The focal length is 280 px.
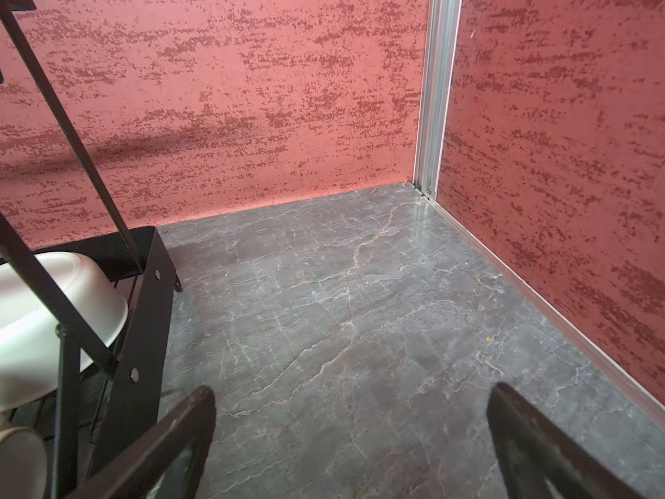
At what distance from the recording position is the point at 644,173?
8.16 inches

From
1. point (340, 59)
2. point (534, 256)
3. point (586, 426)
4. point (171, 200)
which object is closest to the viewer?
point (586, 426)

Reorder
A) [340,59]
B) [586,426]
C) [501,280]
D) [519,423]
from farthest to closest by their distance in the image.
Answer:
[340,59]
[501,280]
[586,426]
[519,423]

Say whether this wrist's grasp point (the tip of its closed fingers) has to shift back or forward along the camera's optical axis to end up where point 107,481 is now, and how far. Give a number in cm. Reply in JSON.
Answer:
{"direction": "back", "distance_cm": 3.0}

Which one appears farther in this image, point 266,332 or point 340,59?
point 340,59

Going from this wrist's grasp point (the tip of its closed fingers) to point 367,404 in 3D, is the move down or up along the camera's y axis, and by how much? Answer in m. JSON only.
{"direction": "down", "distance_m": 0.057}

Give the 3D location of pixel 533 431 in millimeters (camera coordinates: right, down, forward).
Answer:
(50, 42, 67)

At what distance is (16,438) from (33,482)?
0.91 inches

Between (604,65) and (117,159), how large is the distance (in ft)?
1.81

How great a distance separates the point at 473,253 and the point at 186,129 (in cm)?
40.6

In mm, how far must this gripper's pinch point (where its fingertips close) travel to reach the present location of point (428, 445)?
126

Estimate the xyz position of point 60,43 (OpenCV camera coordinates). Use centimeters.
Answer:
(-30.1, -21.5, 32.2)

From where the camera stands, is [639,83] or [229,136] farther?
[229,136]

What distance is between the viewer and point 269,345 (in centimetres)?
25.2

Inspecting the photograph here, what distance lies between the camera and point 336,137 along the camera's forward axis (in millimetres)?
447

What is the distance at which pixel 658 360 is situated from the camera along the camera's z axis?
0.22m

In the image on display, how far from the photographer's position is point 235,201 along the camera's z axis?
46.9cm

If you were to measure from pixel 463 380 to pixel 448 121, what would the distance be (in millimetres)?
376

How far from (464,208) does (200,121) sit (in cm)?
41.1

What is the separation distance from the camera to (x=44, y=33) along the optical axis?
0.32 metres

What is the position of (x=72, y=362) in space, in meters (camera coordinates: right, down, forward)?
(-0.122, 0.049, 0.140)

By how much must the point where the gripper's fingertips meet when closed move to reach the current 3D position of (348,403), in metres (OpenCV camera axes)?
(0.008, 0.057, 0.112)

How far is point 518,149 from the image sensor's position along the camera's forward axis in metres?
0.32

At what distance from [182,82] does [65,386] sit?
1.161 ft

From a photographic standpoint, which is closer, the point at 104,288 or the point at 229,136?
the point at 104,288

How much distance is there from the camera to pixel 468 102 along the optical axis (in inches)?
15.17

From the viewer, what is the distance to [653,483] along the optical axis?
0.15m
